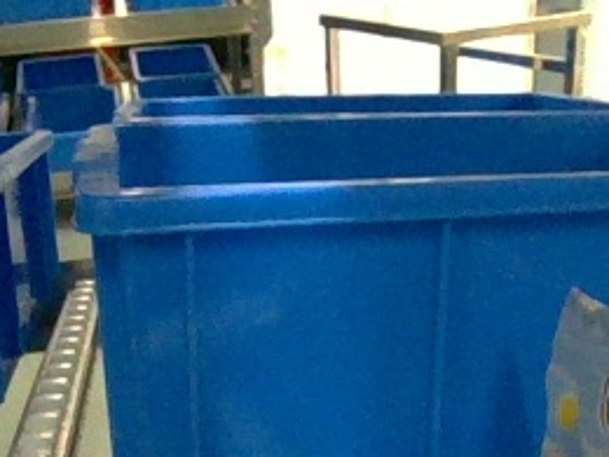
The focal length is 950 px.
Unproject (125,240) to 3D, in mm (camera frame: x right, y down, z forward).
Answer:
(-67, 5, 351)

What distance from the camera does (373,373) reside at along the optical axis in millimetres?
380

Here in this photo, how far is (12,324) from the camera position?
0.733m

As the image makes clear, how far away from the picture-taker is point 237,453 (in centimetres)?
37.7

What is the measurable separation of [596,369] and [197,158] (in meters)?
0.440

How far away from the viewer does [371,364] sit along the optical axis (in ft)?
1.242

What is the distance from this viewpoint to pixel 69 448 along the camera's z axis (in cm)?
64.2

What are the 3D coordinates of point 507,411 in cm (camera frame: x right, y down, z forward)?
(8.5, 7.7, 39.5)

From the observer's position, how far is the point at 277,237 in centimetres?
35.8

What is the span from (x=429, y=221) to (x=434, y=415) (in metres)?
0.082

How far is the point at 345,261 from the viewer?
366mm

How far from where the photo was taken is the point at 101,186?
364 millimetres

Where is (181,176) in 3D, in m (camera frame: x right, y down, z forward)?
(-0.089, -0.036, 0.680)

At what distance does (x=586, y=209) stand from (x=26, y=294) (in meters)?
0.604

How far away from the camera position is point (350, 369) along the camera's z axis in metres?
0.378

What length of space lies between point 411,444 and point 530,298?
0.078 meters
